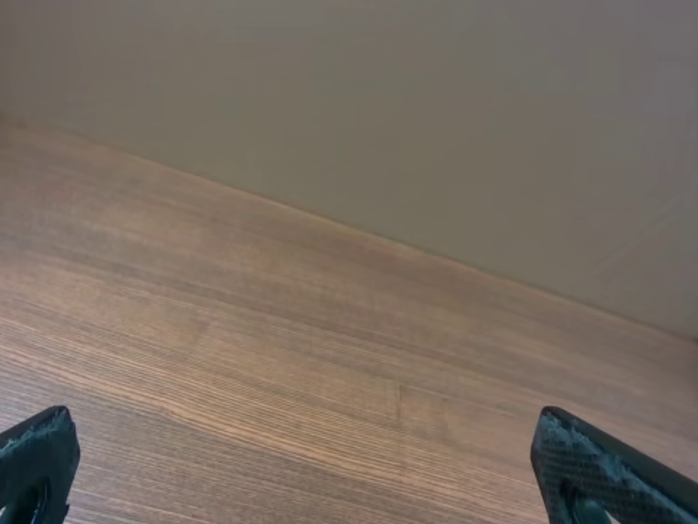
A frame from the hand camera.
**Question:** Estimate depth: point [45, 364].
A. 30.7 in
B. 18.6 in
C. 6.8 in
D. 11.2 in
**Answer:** D. 11.2 in

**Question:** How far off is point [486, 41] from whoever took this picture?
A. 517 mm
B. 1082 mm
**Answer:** A. 517 mm

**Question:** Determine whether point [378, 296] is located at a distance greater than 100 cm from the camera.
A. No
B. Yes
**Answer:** A. No

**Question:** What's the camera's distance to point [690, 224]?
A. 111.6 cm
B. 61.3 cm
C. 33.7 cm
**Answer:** B. 61.3 cm

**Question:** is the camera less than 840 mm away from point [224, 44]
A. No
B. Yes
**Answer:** B. Yes

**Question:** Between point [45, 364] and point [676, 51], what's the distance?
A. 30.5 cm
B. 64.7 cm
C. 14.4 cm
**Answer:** B. 64.7 cm

